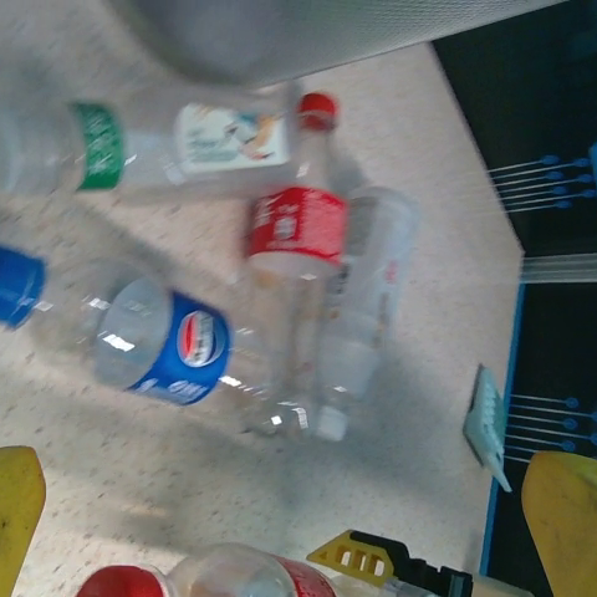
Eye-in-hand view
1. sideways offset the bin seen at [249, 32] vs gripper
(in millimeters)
left: 18
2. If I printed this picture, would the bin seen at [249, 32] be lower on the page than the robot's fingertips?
no
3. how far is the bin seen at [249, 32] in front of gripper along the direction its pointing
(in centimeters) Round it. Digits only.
21
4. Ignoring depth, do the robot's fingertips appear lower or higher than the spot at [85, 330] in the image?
lower
